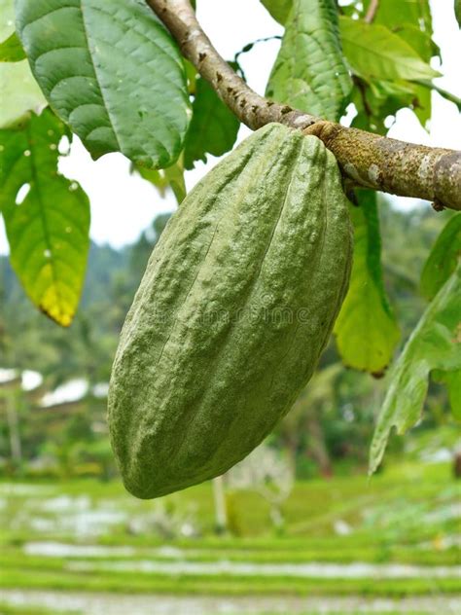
1. Would you say the green cacao pod at 230,313 or the green leaf at 366,297 is farther from the camera?
the green leaf
2. Distance of the spot at pixel 43,53 from the lens?
approx. 0.543 m
3. Camera distance of the spot at pixel 229,412?
approx. 0.538 m
4. the depth at the spot at pixel 45,143?
approx. 0.709 m
5. Using depth, how far is the spot at pixel 43,53 from the spot at pixel 229,412?
approx. 0.175 m
6. dist the green cacao pod at 230,313 to the green leaf at 366,297?
approx. 0.260 m
7. How far does the camera sit from the spot at pixel 183,261?
approx. 0.547 m
8. Distance from the spot at pixel 183,261 to the spot at pixel 45,143?
approx. 0.196 m
